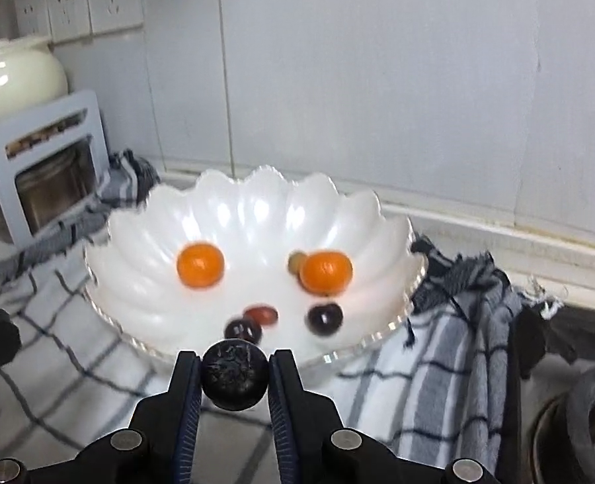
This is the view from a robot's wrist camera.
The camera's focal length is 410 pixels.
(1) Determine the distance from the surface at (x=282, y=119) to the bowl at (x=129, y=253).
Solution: 221 mm
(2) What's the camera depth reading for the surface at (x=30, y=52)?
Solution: 377 mm
